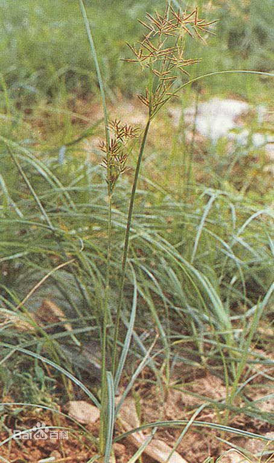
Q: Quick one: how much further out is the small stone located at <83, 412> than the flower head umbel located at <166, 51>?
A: 24.2 centimeters.
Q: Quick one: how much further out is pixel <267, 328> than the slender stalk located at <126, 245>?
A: 30.5 centimeters.
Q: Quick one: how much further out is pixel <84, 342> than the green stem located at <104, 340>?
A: 21.5 centimeters.
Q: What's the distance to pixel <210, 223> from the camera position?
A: 121.9 centimeters.
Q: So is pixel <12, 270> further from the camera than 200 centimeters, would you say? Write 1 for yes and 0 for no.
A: 0
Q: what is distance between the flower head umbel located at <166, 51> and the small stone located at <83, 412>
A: 44.6 centimeters.
